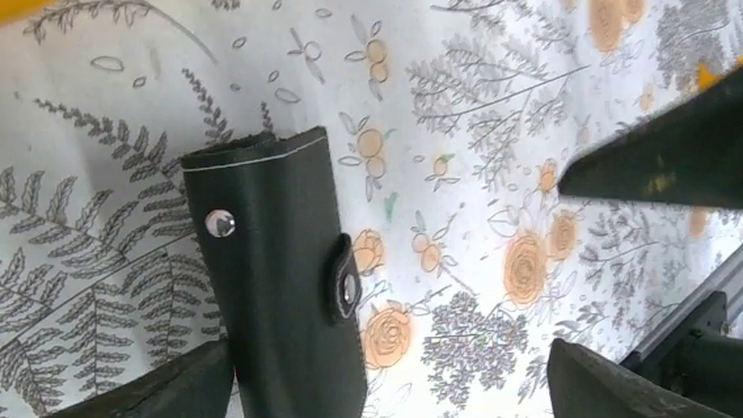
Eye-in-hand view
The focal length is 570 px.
**What is the projected distance from the fingertips to the card holder at (261,188) along the approach direction in millimeters?**
Approximately 23 millimeters.

**Please say whether the card holder at (261,188) lies to the right of the robot's hand.**
No

